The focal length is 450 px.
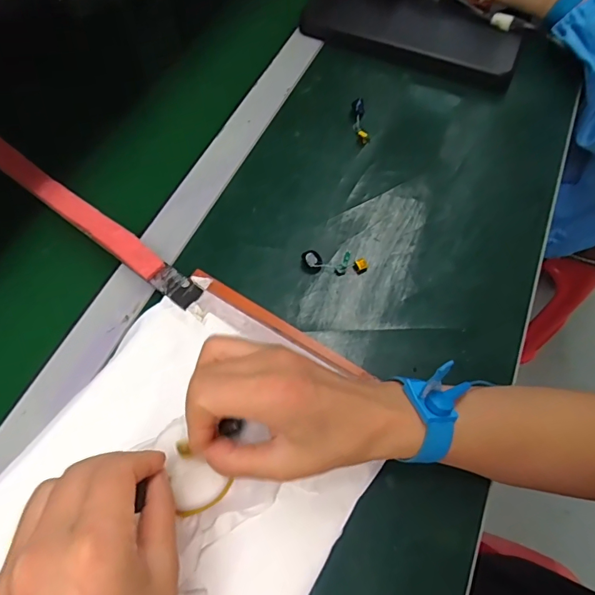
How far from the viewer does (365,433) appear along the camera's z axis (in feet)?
0.866

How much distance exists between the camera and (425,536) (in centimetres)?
30.3

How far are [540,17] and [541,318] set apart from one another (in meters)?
0.696

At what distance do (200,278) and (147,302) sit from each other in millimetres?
48

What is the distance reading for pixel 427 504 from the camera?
312mm

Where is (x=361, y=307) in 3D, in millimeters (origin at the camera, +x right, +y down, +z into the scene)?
(54, 9, 380)

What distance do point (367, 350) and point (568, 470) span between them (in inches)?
6.23

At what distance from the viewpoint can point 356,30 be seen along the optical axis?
1.718 feet

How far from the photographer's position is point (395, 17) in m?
0.520

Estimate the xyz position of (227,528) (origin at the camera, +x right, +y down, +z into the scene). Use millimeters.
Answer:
(-45, 151, 293)

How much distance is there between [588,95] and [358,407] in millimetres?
468

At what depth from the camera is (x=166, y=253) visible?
1.302 feet

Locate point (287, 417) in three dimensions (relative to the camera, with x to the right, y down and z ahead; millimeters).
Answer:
(-6, 65, 244)

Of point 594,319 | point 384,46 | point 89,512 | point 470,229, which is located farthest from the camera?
point 594,319

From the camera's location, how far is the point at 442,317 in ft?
1.232

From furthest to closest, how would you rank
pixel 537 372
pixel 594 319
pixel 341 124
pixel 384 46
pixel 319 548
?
pixel 537 372 > pixel 594 319 > pixel 384 46 > pixel 341 124 > pixel 319 548

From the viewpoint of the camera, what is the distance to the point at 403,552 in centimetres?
29.8

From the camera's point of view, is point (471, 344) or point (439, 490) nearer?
point (439, 490)

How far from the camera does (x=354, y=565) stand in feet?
0.954

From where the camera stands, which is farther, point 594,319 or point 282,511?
point 594,319

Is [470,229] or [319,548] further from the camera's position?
[470,229]

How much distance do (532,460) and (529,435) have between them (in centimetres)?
1.9

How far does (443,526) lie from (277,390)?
6.50 inches
